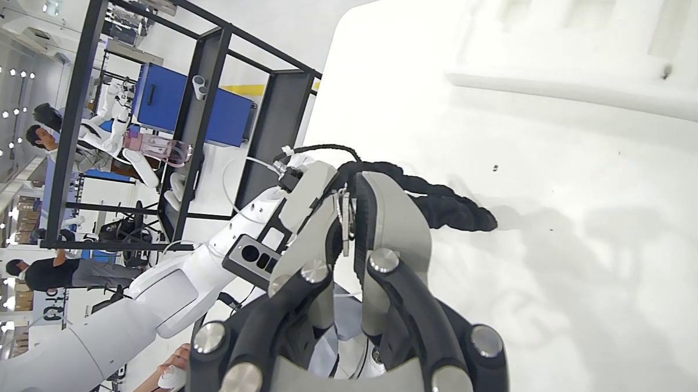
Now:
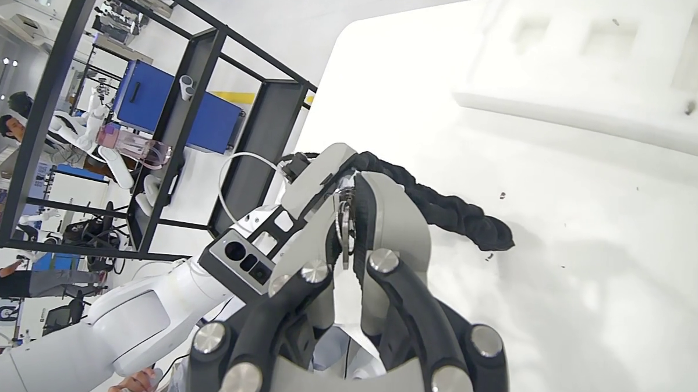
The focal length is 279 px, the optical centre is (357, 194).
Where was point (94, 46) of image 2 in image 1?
[106, 51]
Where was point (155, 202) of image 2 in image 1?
[182, 197]
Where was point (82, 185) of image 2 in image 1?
[111, 187]
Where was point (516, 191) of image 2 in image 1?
[506, 163]
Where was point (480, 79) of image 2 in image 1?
[469, 59]
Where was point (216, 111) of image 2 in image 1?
[229, 106]
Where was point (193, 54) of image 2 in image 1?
[202, 54]
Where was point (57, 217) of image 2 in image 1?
[91, 219]
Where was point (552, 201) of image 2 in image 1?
[540, 171]
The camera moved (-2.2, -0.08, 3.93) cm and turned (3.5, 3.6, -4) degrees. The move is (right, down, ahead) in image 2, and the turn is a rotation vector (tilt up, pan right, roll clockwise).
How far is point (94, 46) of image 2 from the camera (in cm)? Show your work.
Same point in image 1: (106, 51)
Lens distortion: too large to triangulate
Estimated depth ~ 394.7 cm
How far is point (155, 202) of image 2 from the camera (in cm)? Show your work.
Same point in image 1: (182, 197)
Lens distortion: small
Without the rotation = (182, 197) rotated by (-3.5, -3.6, 4) degrees = (156, 201)
Parallax in x = 156 - 155 = 1 px, too small to triangulate
Estimated depth ~ 87.0 cm
